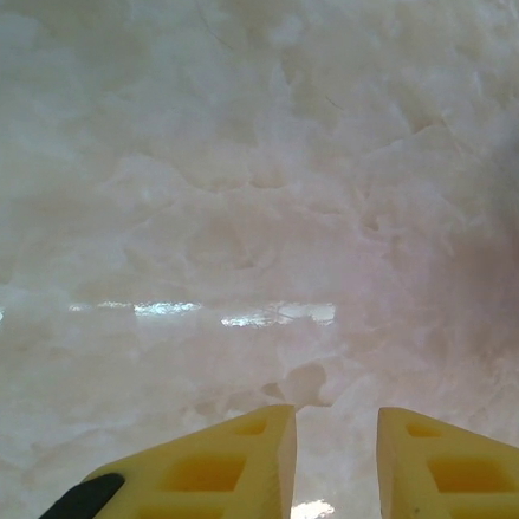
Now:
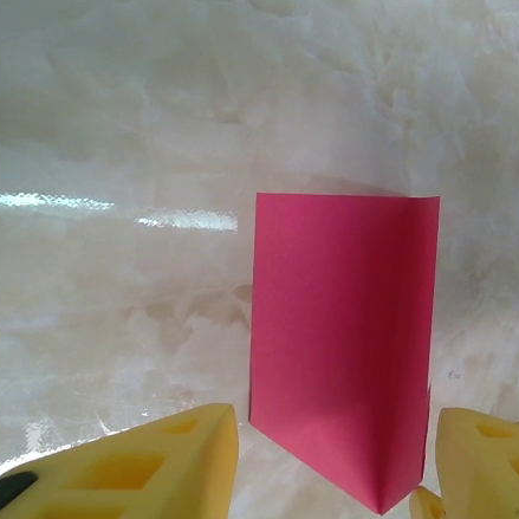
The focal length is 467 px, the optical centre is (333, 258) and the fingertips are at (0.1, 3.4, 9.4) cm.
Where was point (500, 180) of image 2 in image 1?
[496, 266]
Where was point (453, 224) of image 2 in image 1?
[453, 312]
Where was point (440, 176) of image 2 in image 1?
[433, 274]
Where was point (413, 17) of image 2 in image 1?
[385, 161]
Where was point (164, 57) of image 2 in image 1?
[197, 234]
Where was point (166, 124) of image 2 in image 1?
[201, 277]
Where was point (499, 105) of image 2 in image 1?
[482, 207]
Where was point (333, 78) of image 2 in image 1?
[324, 220]
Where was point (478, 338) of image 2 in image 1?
[502, 414]
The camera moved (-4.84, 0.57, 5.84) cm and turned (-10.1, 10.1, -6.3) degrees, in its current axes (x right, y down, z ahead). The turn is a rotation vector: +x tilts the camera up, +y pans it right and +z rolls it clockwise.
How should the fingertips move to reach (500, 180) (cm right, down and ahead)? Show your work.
Same point in image 1: (496, 266)
Lens distortion: small
Corrected for the turn = (496, 266) rotated by (10.1, -10.1, 6.3) degrees = (412, 197)
Disparity in x = 412 − 500 = -88 px
Pixels from centre = 412 − 333 = 79 px
Depth = (focal length × move right − pixels from centre × move ahead) / disparity = (467 × (-4.84) − 79 × 5.84) / (-88) = (-2260.28 − 461.36) / (-88) = -2721.64 / (-88) = 30.9 cm
Right of the camera = (x − centre x) × depth / focal length = (500 − 333) × 30.9 / 467 = 11.0 cm
Down from the camera = (y − centre y) × depth / focal length = (180 − 258) × 30.9 / 467 = -5.2 cm
From the fingertips = (right, down, depth) − fingertips = (11.0, -5.2, 30.9) − (0.1, 3.4, 9.4) = (10.9, -8.6, 21.5) cm
Between the fingers? no
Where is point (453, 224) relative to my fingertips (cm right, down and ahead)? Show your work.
Same point in image 1: (453, 312)
Lens distortion: small
Corrected for the turn = (453, 312) rotated by (10.1, -10.1, 6.3) degrees = (366, 237)
Disparity in x = 366 − 453 = -87 px
Pixels from centre = 366 − 333 = 33 px
Depth = (focal length × move right − pixels from centre × move ahead) / disparity = (467 × (-4.84) − 33 × 5.84) / (-87) = (-2260.28 − 192.72) / (-87) = -2453 / (-87) = 28.2 cm
Right of the camera = (x − centre x) × depth / focal length = (453 − 333) × 28.2 / 467 = 7.2 cm
Down from the camera = (y − centre y) × depth / focal length = (224 − 258) × 28.2 / 467 = -2.1 cm
From the fingertips = (right, down, depth) − fingertips = (7.2, -2.1, 28.2) − (0.1, 3.4, 9.4) = (7.1, -5.5, 18.8) cm
Between the fingers? no
